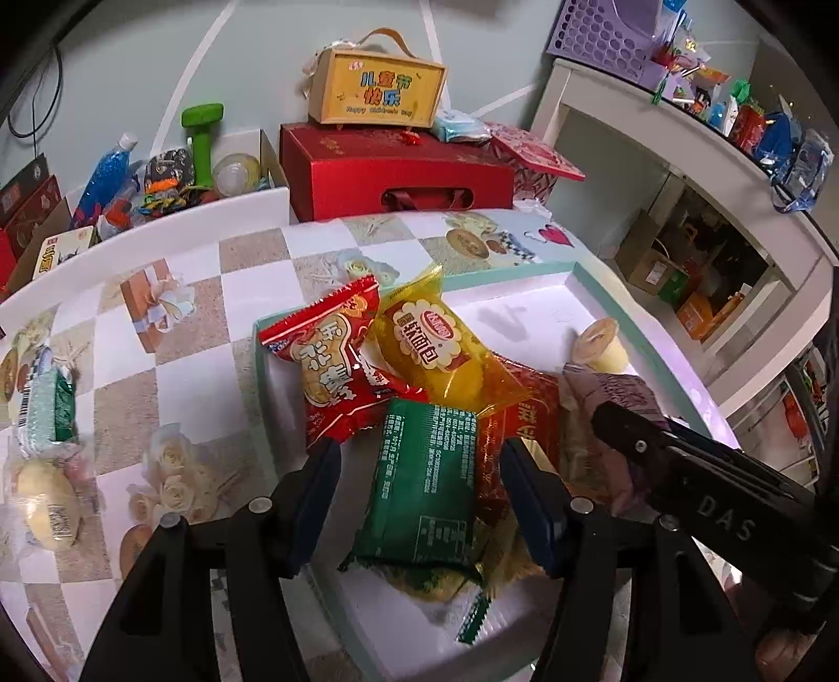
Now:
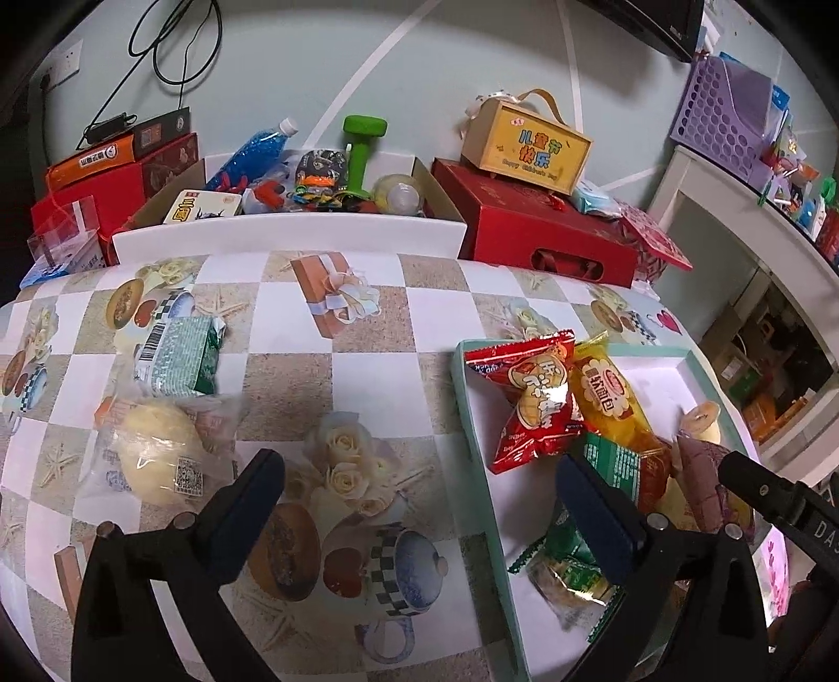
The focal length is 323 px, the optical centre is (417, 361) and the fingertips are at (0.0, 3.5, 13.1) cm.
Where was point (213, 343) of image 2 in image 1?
[66, 390]
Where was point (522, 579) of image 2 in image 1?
[366, 575]
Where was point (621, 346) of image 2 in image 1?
[481, 274]
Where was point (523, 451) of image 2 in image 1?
[333, 430]
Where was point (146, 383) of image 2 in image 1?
[26, 446]
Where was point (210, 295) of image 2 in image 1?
[62, 343]
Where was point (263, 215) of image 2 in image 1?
[104, 243]
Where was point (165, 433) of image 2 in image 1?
[36, 489]
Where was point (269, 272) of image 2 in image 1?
[103, 302]
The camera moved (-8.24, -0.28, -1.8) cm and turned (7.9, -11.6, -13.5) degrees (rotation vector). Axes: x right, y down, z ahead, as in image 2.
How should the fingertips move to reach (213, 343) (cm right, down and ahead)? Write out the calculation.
In image 1: (66, 390)
Lens distortion: too large to triangulate
Estimated depth ≈ 18.7 cm
Right of the camera ≈ -13.8 cm
Down from the camera ≈ -1.2 cm
Offset = (right, down, depth) - fingertips = (-13.8, -1.2, 18.7) - (0.0, 3.5, 13.1) = (-13.8, -4.7, 5.6) cm
Between the fingers? no
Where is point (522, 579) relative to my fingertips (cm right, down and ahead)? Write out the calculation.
In image 1: (366, 575)
Lens distortion: too large to triangulate
Estimated depth ≈ 13.9 cm
Right of the camera ≈ 5.7 cm
Down from the camera ≈ 11.8 cm
Offset = (right, down, depth) - fingertips = (5.7, 11.8, 13.9) - (0.0, 3.5, 13.1) = (5.7, 8.3, 0.8) cm
Between the fingers? no
